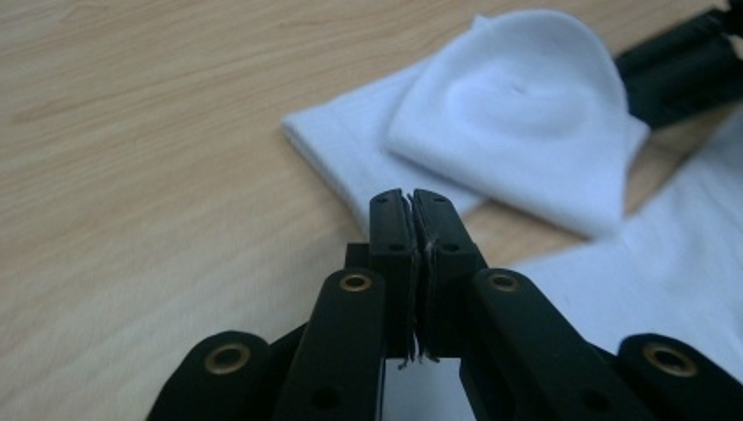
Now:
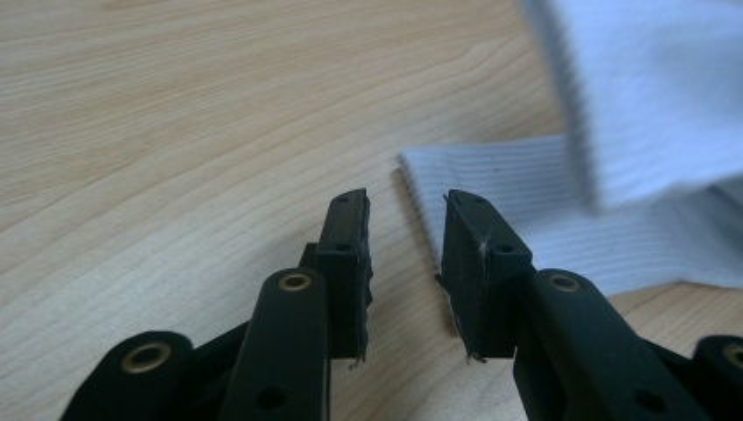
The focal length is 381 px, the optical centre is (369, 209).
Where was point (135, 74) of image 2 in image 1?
[40, 210]
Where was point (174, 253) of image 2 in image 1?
out of view
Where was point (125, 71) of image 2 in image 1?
[28, 206]
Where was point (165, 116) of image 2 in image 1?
[69, 268]
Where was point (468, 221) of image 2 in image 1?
on the gripper
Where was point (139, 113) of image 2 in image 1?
[37, 266]
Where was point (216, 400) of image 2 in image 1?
on the gripper
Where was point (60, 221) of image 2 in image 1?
out of view
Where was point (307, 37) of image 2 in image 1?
[252, 136]
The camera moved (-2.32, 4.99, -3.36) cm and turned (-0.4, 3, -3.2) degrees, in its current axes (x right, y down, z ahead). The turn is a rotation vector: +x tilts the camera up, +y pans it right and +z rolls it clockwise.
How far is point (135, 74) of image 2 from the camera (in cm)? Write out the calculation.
In image 1: (40, 210)
Lens distortion: small
With the camera's turn undone = (40, 210) rotated by (0.4, -3, 3.2) degrees = (4, 187)
Parallax in x = 4 − 135 = -131 px
Pixels from centre = 4 − 369 = -365 px
Depth = (focal length × move right − pixels from centre × move ahead) ÷ parallax = (381 × (-2.32) − (-365) × (-3.36)) ÷ (-131) = (-883.92 − 1226.4) ÷ (-131) = -2110.32 ÷ (-131) = 16.1 cm
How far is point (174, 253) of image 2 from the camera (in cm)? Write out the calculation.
In image 1: out of view, so can't triangulate
Depth ≈ 12.5 cm
